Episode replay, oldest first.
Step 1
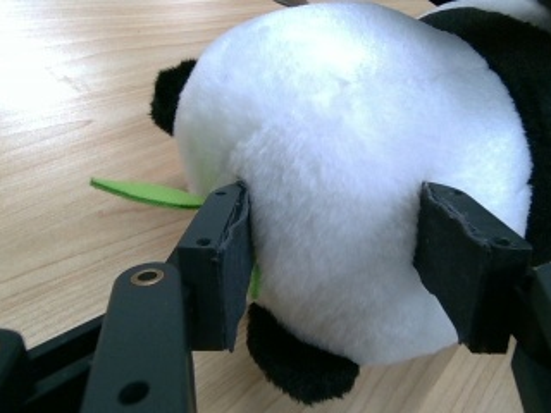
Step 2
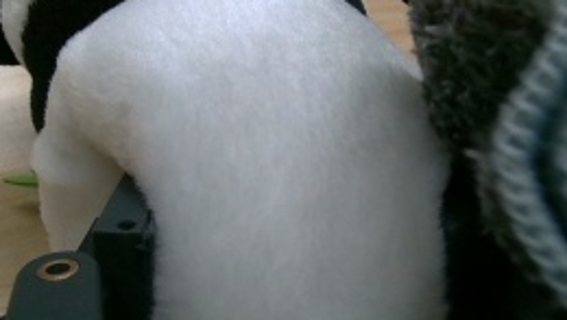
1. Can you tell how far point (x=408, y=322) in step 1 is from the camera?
The estimated depth of point (x=408, y=322) in step 1 from the camera is 9.6 centimetres.
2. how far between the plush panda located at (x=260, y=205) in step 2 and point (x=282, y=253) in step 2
The distance of the plush panda located at (x=260, y=205) in step 2 from point (x=282, y=253) in step 2 is about 0.8 centimetres.
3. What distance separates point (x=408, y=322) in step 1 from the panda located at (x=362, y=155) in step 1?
The 3D distance between point (x=408, y=322) in step 1 and the panda located at (x=362, y=155) in step 1 comes to 4.5 centimetres.
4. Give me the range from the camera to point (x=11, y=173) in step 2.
Looking through the camera, point (x=11, y=173) in step 2 is about 20.7 centimetres away.
